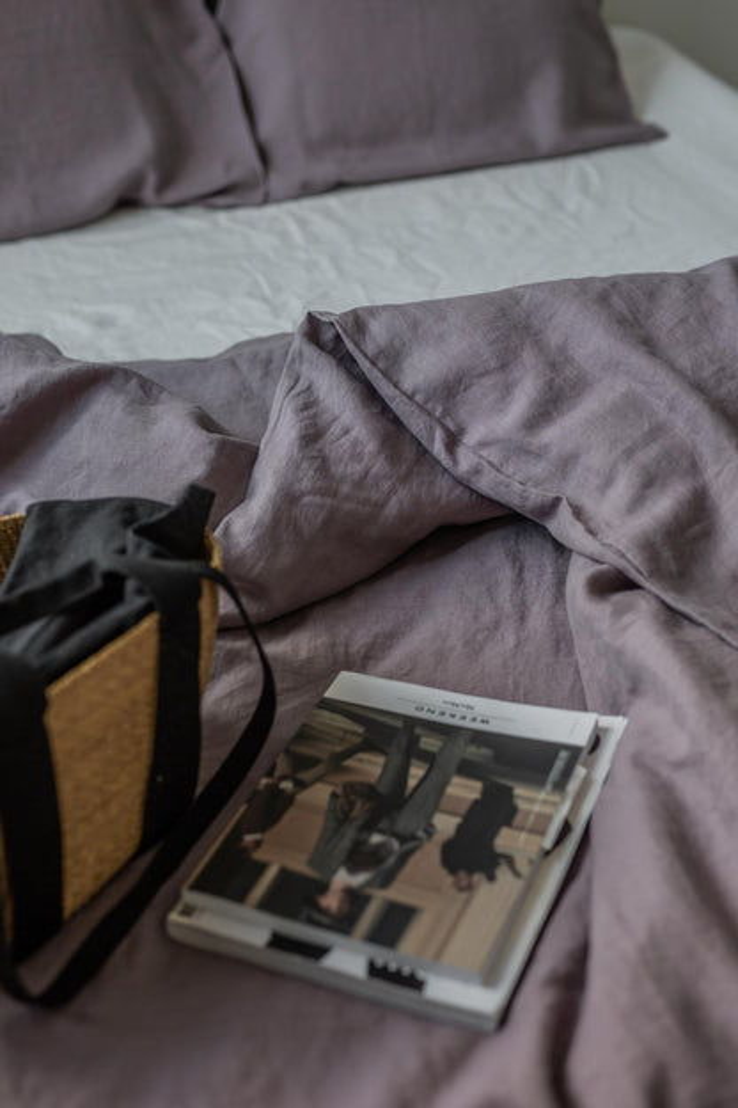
the magazine @ [405, 844] breadth:
21.6 cm
sensor-to-magazine @ [405, 844] distance:
109.5 cm
